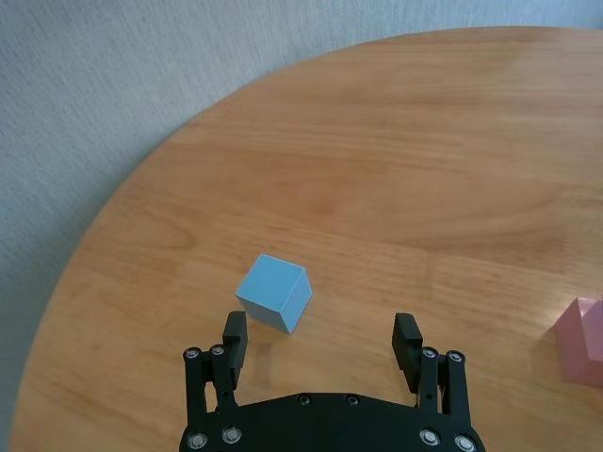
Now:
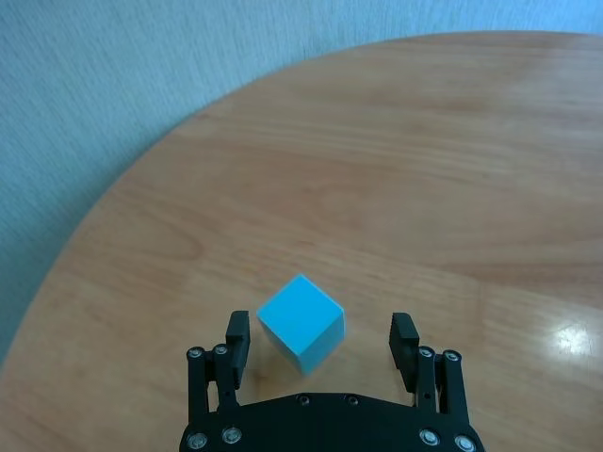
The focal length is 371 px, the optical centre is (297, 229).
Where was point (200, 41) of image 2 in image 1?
[187, 58]
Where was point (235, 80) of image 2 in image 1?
[221, 90]
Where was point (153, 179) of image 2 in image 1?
[151, 183]
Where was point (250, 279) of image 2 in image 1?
[235, 262]
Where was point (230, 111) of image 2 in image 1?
[218, 119]
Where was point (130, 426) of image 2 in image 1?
[138, 385]
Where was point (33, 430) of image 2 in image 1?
[60, 393]
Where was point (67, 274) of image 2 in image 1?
[81, 268]
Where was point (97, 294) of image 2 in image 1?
[107, 283]
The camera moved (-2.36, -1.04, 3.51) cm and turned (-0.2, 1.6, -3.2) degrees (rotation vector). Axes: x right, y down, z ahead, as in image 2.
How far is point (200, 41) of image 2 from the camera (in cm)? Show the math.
Same point in image 1: (187, 58)
Lens distortion: small
With the camera's turn undone = (187, 58) rotated by (0.2, -1.6, 3.2) degrees = (185, 49)
Shift in x = 185 − 200 = -15 px
Pixels from centre = 185 − 297 = -112 px
Depth = (focal length × move right − pixels from centre × move ahead) ÷ shift = (371 × (-2.36) − (-112) × 3.51) ÷ (-15) = (-875.56 − (-393.12)) ÷ (-15) = -482.44 ÷ (-15) = 32.2 cm
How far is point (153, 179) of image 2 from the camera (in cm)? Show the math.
Same point in image 1: (151, 183)
Lens distortion: small
With the camera's turn undone = (151, 183) rotated by (0.2, -1.6, 3.2) degrees = (142, 173)
Shift in x = 142 − 153 = -11 px
Pixels from centre = 142 − 297 = -155 px
Depth = (focal length × move right − pixels from centre × move ahead) ÷ shift = (371 × (-2.36) − (-155) × 3.51) ÷ (-11) = (-875.56 − (-544.05)) ÷ (-11) = -331.51 ÷ (-11) = 30.1 cm
